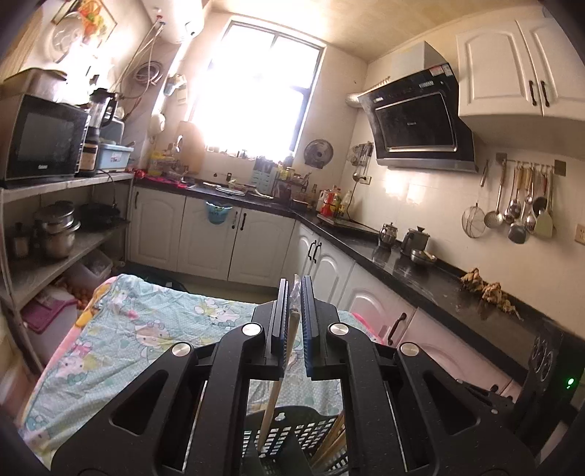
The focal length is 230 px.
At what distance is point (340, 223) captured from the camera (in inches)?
52.22

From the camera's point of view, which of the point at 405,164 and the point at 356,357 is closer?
the point at 356,357

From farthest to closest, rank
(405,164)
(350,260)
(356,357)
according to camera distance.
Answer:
(405,164)
(350,260)
(356,357)

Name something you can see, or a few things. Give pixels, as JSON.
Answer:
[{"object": "dark slotted basket", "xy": [292, 432]}]

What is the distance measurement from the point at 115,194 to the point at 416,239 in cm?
196.7

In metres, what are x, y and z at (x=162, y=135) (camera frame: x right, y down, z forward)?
(-1.191, -0.898, 1.676)

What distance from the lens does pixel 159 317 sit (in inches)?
16.98

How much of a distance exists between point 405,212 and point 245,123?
164.9cm

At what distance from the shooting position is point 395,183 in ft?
4.99

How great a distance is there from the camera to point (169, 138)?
1714 mm

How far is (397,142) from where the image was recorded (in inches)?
53.71

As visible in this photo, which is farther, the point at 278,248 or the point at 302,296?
the point at 278,248

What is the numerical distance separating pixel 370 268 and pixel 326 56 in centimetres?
238.9

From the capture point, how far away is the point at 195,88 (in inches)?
66.33

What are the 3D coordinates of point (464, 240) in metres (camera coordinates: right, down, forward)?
(0.891, 0.034, 0.920)

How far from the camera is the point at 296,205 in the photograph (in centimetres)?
189.6

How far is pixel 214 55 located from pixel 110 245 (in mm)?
2056

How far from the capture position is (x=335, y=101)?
2.08 meters
